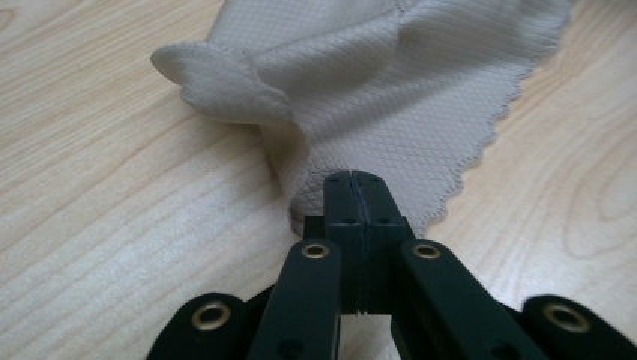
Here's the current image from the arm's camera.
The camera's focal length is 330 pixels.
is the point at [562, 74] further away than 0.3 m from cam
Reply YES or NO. NO
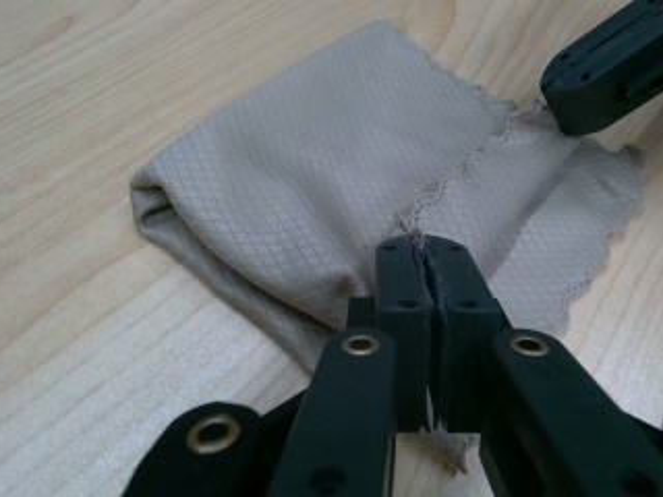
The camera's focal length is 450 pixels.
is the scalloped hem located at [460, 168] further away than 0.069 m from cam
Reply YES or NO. YES
